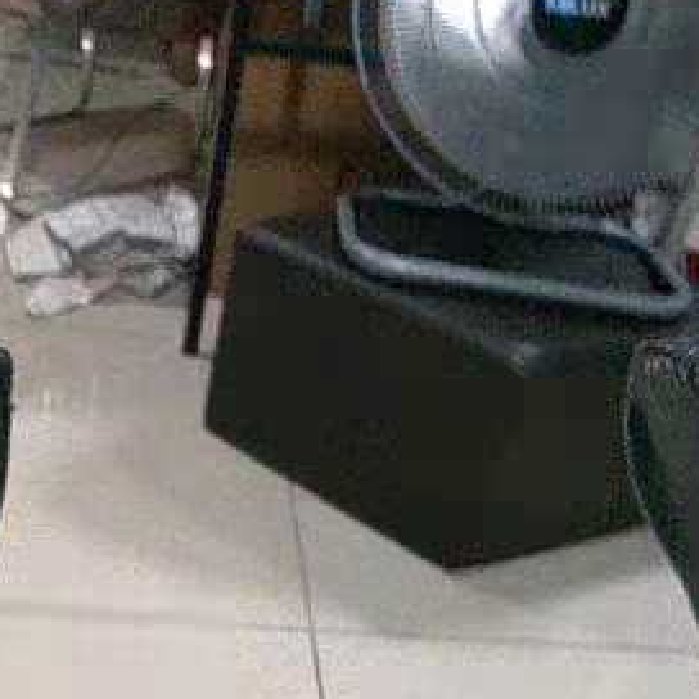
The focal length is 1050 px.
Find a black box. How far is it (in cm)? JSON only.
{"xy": [502, 397], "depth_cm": 103.5}
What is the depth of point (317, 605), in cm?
108.8
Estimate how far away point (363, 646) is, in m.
1.054
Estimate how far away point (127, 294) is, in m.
1.550
